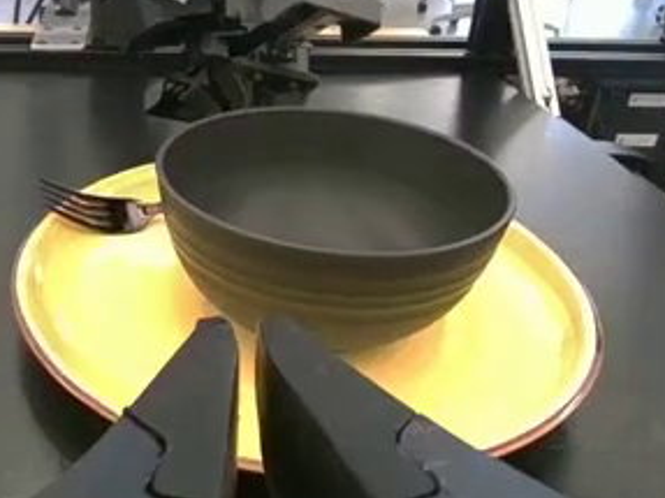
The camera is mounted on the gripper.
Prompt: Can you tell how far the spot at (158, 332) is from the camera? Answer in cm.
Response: 33 centimetres

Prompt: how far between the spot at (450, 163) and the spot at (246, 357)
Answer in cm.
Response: 14 centimetres

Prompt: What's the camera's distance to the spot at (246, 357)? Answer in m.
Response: 0.31 metres

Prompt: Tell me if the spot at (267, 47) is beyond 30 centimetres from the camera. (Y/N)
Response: Y

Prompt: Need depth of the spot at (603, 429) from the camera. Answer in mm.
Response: 332 millimetres

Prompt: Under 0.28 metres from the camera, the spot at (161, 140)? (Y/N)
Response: N

